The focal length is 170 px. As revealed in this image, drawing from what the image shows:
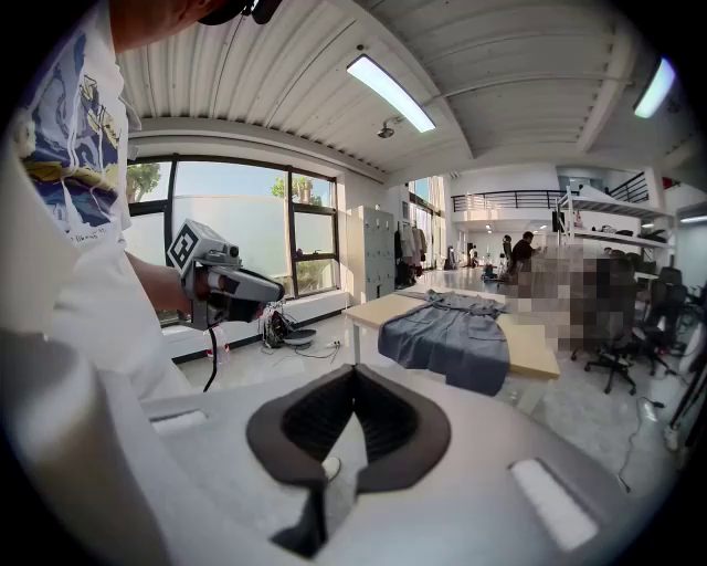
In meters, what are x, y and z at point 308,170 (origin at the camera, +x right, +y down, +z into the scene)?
(-0.824, -1.984, 2.552)

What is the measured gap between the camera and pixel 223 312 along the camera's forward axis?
0.221 m

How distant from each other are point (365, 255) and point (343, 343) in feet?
4.639

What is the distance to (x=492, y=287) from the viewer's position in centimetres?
327.8

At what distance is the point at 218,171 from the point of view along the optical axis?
5.399 feet

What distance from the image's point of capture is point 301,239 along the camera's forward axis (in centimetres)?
266.4

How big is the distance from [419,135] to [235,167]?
2.753m

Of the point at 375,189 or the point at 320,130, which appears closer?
the point at 320,130

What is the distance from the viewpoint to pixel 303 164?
230.4cm

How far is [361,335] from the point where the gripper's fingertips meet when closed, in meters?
2.251

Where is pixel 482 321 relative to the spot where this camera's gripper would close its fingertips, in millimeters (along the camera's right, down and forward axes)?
(586, 120, 540)

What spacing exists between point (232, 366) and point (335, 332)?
137.0cm

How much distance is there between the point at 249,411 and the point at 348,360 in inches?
40.89

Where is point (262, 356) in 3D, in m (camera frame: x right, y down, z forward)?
(-1.072, 0.842, 1.683)

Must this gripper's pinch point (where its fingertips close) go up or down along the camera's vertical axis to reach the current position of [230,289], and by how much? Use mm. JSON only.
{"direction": "up", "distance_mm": 46}

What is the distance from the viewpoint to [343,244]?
304.9cm

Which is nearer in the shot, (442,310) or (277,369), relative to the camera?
(442,310)

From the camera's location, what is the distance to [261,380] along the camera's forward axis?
1.316 metres

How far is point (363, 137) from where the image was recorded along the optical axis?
2.081 m

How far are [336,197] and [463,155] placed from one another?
7.981 feet

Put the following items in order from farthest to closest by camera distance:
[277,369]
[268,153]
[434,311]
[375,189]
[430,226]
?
1. [430,226]
2. [375,189]
3. [268,153]
4. [277,369]
5. [434,311]

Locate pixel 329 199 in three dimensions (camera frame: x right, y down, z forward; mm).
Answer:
(-494, -1606, 2972)

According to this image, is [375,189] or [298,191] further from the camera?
[375,189]

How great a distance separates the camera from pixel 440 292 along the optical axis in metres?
1.295

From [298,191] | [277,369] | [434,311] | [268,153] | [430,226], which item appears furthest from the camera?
[430,226]

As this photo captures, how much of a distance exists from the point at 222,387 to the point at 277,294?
1.730 m

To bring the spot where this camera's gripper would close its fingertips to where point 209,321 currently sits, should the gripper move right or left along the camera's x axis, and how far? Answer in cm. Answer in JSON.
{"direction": "left", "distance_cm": 21.4}
